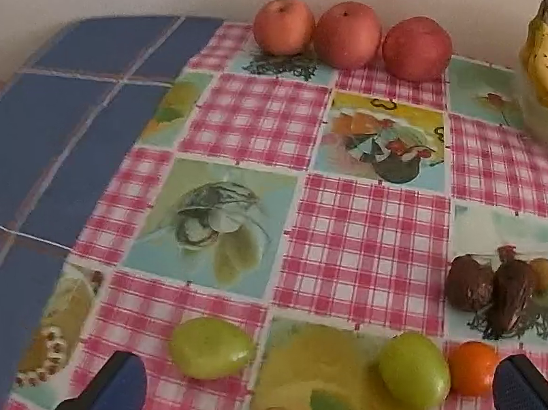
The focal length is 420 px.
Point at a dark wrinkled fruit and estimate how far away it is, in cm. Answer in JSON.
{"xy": [470, 282], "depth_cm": 27.3}
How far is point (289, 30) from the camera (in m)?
0.430
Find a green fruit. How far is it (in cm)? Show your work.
Position in the image: (205, 347)
Edges: (211, 317), (211, 379)
Size in pixels = 379 - 317 = 62 px
True size: about 3.7 cm
Depth = focal length * true size / size in pixels = 420 * 3.7 / 62 = 25.1 cm
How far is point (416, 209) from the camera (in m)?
0.338
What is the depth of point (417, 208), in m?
0.339
